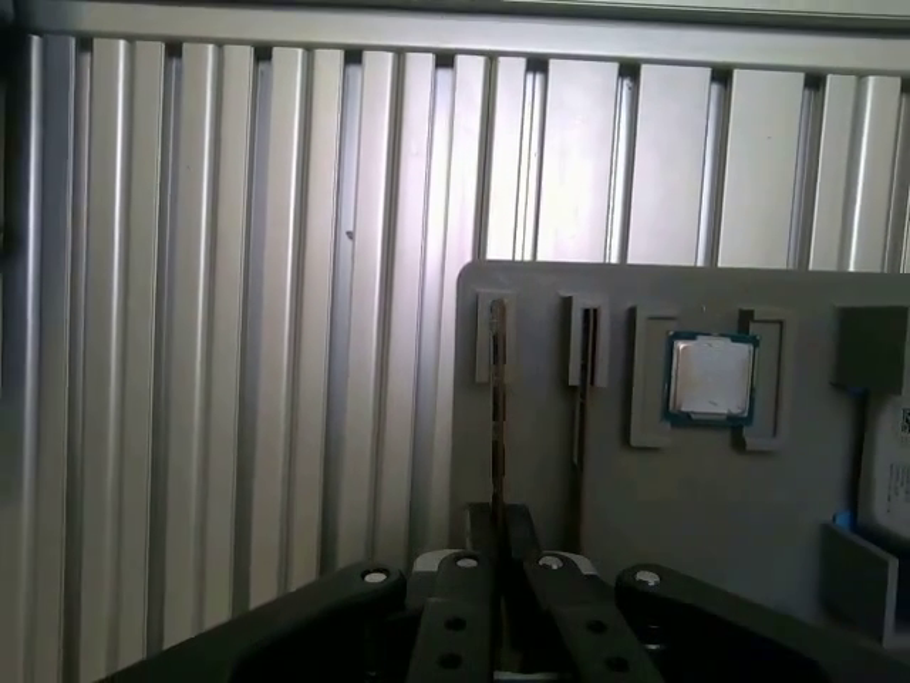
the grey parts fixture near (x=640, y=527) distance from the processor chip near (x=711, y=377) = 71 mm
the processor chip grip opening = 36 mm
